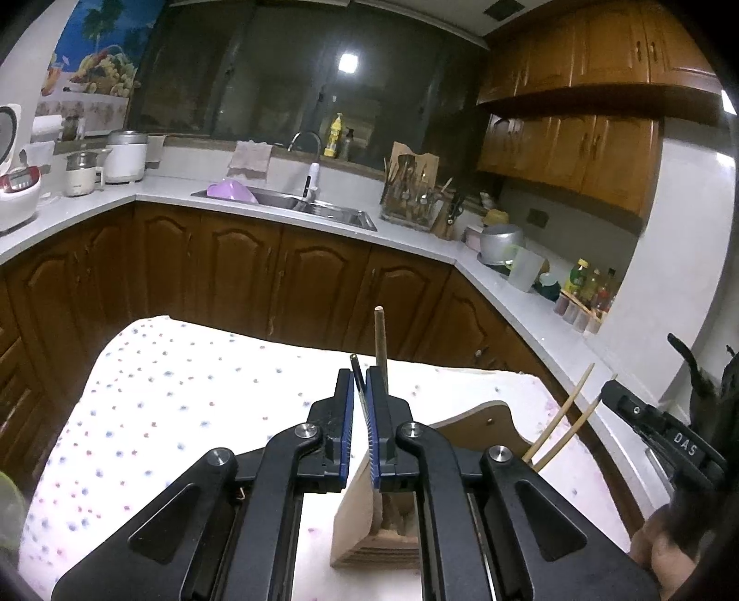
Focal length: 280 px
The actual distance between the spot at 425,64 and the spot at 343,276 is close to 151.7 cm.
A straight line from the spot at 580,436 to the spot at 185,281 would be 145.4 cm long.
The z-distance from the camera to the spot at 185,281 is 110.5 cm.
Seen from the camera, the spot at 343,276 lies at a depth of 116.4 cm.
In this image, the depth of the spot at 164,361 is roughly 32.9 cm.
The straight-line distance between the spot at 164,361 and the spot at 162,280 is 99.8 cm.
